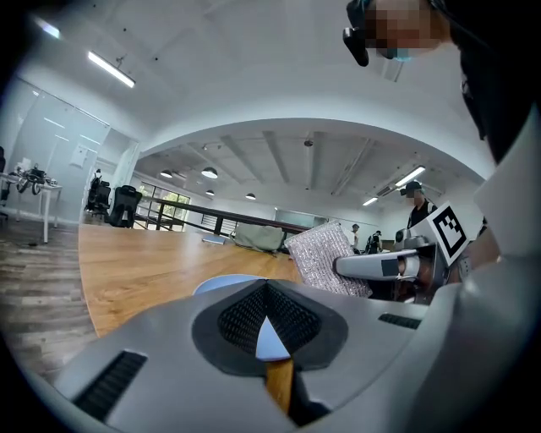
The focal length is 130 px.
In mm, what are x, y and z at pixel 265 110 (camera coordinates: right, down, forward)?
(-44, -1323, 1312)

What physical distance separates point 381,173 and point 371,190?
4.474 feet

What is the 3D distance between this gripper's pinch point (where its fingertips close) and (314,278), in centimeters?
7.3

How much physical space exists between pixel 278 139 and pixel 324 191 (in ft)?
11.52

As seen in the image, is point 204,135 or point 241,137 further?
point 241,137

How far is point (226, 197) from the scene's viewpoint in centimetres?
658.0

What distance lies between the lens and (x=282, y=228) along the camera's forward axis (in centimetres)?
107.0

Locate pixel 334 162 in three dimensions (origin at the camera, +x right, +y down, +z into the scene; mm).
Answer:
(2189, -1788, 3771)

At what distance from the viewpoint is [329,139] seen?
290.3cm

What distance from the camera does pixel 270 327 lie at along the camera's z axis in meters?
0.19

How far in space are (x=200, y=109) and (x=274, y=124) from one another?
1.61 meters

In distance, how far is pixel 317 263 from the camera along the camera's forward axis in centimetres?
15.7

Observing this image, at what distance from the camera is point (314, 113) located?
3.663ft

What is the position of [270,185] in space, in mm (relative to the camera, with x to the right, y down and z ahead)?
(118, -1537, 6220)

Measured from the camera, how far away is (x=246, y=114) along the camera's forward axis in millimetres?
1382

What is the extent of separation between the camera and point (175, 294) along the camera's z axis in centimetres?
20.3

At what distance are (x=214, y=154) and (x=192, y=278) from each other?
17.485 ft

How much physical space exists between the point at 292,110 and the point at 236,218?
54.57 inches

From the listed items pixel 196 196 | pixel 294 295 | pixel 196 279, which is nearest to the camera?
pixel 294 295

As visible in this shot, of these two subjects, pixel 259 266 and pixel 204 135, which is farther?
pixel 204 135

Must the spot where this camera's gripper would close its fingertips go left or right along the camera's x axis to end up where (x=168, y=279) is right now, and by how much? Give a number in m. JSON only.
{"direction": "left", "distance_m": 0.252}

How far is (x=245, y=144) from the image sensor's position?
3895 millimetres

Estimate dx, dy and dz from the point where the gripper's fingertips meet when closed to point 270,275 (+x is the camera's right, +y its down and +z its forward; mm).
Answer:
(-2, 168, 341)

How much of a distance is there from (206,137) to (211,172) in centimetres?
191.7

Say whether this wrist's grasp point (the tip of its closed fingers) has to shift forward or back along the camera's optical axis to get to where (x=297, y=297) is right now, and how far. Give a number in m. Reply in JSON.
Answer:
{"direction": "back", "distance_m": 0.038}

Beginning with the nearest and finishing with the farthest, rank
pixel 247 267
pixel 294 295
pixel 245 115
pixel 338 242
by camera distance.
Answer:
pixel 294 295 < pixel 338 242 < pixel 247 267 < pixel 245 115

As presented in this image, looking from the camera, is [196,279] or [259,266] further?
[259,266]
